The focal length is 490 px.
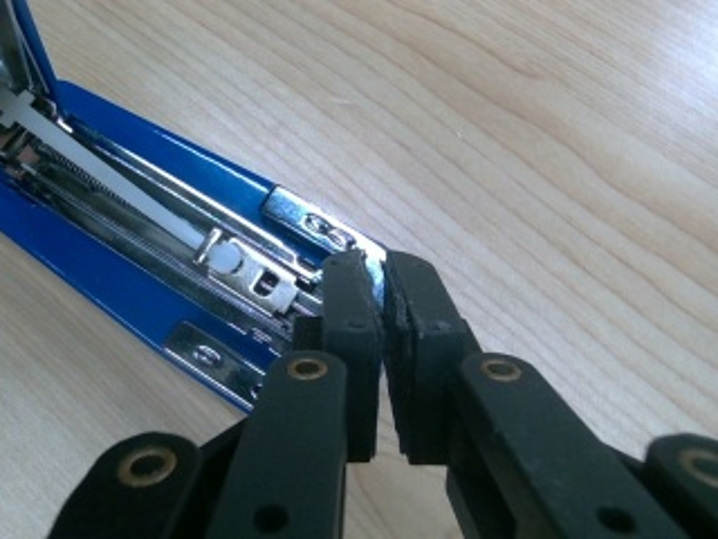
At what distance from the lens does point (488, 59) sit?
0.16 m

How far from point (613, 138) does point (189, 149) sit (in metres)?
0.13

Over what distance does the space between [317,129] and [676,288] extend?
4.61 inches

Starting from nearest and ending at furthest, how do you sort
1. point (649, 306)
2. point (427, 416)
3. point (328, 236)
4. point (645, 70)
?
point (427, 416) < point (328, 236) < point (649, 306) < point (645, 70)

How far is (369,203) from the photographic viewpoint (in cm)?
14.9

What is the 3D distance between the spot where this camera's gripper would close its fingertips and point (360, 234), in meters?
0.02

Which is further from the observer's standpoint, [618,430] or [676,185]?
[676,185]

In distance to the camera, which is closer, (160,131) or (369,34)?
(160,131)

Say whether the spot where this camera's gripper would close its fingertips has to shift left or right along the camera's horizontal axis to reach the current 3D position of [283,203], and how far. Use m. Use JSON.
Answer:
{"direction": "left", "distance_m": 0.022}

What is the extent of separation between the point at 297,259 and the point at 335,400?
0.05 m

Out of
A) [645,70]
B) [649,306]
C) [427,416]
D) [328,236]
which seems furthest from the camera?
[645,70]

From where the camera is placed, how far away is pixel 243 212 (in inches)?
4.87

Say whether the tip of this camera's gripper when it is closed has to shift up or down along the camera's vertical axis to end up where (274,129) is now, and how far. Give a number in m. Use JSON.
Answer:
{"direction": "up", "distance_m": 0.053}

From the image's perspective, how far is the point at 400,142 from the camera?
15.5 centimetres

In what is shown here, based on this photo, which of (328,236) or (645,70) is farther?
(645,70)

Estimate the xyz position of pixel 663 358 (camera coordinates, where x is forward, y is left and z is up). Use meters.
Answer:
(0.139, -0.084, -0.025)

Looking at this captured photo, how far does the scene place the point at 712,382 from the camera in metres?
0.14

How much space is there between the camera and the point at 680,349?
0.14m

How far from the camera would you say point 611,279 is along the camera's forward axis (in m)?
0.14

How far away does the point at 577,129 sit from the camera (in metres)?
0.16

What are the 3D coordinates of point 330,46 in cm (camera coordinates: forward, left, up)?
(16.3, 1.0, 7.5)

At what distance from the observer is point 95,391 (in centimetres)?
13.0

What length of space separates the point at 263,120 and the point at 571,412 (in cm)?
12.7

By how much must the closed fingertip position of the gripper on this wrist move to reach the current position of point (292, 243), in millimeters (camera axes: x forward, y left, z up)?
(7, 20, 15)

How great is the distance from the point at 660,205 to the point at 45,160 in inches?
6.82

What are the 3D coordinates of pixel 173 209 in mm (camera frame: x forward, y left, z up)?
(115, 45, 14)

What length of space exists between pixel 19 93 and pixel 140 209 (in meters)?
0.04
